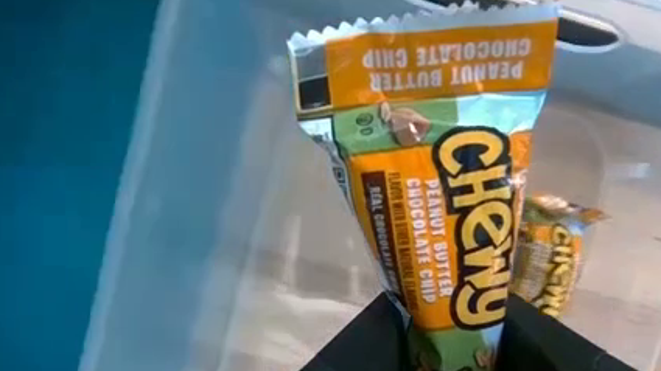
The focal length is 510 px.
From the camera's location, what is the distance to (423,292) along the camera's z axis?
7.8 cm

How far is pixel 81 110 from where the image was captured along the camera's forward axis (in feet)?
0.67

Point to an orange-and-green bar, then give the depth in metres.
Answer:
(436, 193), 0.076 metres

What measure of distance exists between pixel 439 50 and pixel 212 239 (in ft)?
0.46

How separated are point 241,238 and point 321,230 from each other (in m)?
0.03

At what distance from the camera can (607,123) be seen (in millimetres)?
173

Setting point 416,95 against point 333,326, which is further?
point 333,326

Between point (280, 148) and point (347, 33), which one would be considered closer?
point (347, 33)

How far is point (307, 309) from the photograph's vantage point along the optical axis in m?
0.19

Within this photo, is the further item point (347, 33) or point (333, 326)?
point (333, 326)

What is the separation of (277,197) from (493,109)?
0.420 ft

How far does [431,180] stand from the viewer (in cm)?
7.5

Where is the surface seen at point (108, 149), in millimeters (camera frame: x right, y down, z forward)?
(-82, -13, 201)

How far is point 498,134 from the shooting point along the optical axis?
7.4 centimetres

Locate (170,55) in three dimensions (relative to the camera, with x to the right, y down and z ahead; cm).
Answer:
(-5.4, -4.4, 18.5)

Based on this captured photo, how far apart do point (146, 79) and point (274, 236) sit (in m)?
0.07

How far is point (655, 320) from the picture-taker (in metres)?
0.17

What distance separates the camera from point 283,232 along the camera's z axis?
193 mm
